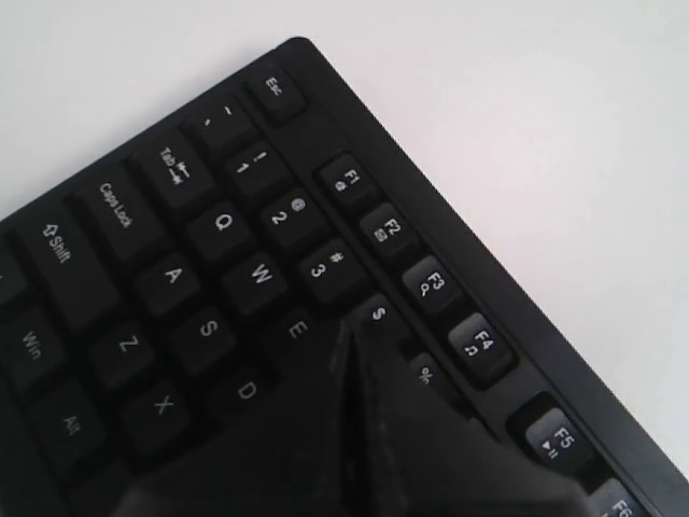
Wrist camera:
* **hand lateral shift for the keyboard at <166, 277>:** left 49mm
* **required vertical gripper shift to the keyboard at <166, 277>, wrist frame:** up 13mm
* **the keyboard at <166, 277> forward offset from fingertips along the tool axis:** 31mm
